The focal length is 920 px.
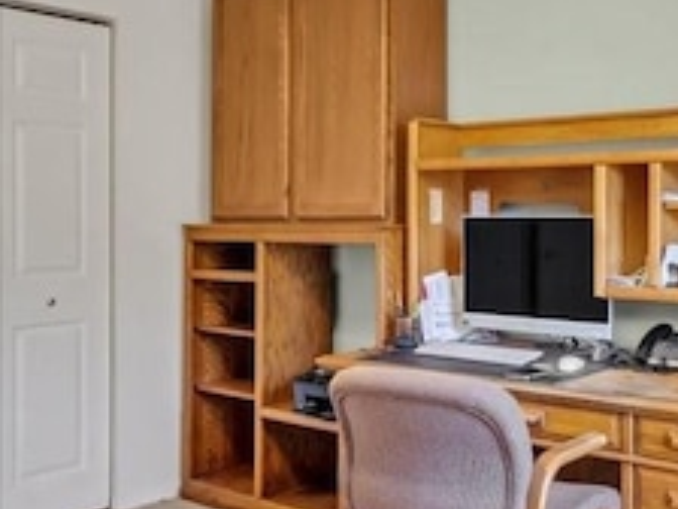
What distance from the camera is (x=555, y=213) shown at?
3.16 metres

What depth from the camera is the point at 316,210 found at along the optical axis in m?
3.72

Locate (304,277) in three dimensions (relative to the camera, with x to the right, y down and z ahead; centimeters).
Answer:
(-13, 10, 401)

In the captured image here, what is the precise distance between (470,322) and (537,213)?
18.1 inches

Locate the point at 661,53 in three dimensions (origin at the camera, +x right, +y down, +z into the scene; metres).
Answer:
(1.09, -0.68, 2.94)

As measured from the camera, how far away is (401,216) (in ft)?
11.4

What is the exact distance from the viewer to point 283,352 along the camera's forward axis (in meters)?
3.94

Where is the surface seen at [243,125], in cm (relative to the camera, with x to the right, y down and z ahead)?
(-39, -56, 408)

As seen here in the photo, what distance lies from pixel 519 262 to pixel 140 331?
184cm

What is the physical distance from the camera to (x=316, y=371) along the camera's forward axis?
13.0 feet

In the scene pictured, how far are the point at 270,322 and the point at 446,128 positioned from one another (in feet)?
3.70

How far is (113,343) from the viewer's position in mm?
4088

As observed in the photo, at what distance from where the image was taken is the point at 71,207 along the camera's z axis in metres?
3.95

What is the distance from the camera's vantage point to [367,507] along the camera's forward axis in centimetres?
229

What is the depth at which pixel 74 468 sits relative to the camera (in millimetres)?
4003

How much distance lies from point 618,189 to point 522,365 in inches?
25.3

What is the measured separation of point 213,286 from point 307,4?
1.35m

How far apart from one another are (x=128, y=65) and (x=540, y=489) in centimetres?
276
